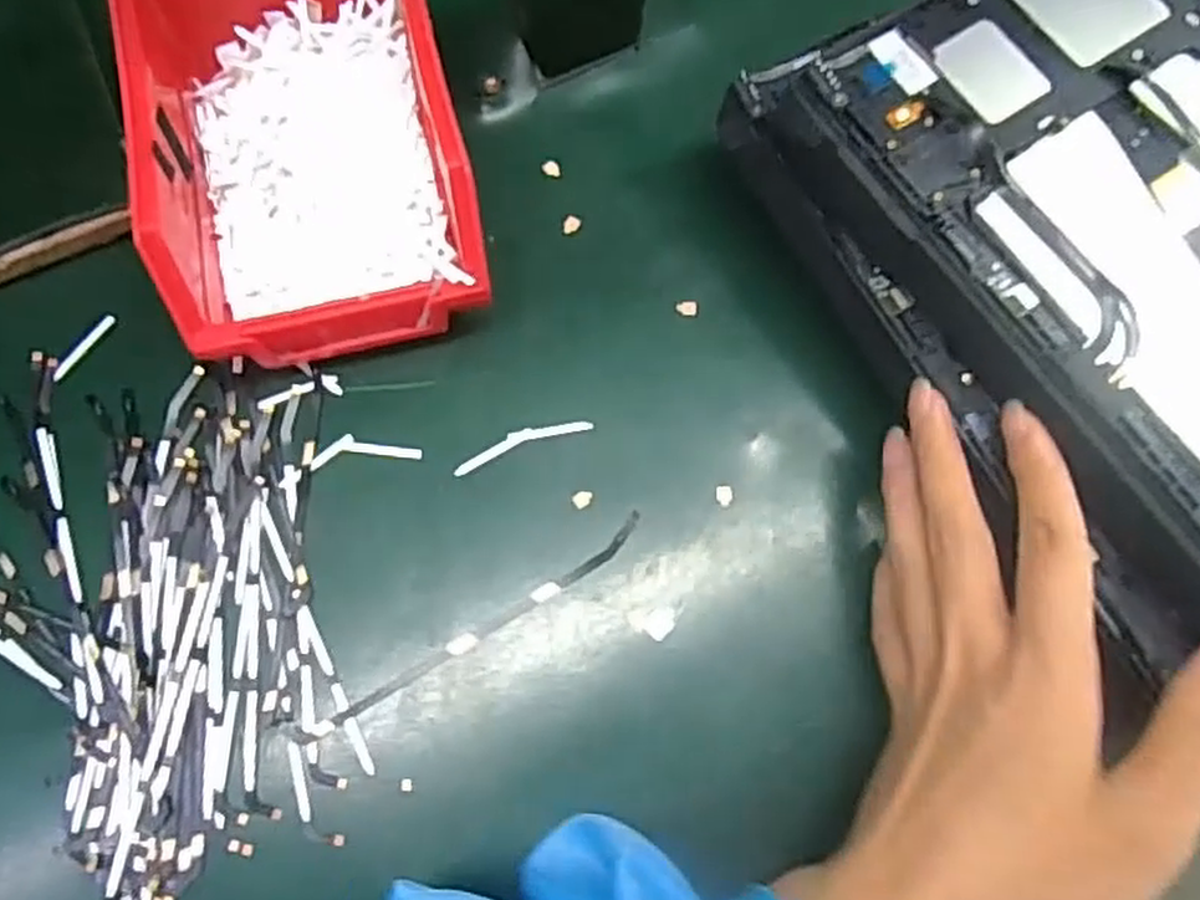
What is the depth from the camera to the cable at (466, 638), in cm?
31.6
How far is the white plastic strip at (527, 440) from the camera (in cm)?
33.3
